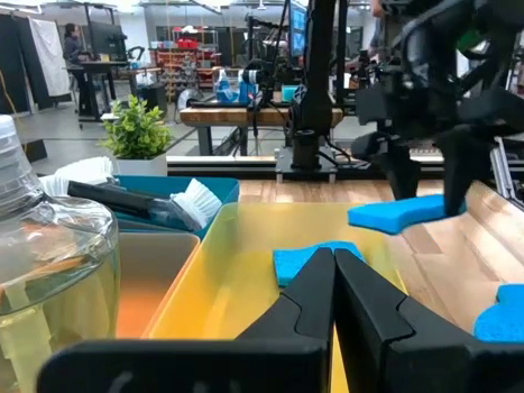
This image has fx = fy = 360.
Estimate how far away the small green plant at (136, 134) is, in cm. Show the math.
True size ≈ 10.1 cm
Opposite edges: (124, 159), (147, 112)
Size in pixels = √((147 - 124)² + (159 - 112)²) = 52 px
Distance from the camera = focal length · true size / size in pixels = 360 · 10.1 / 52 = 69.9 cm
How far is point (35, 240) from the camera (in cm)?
10.4
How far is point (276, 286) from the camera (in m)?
0.426
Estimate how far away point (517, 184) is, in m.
0.875
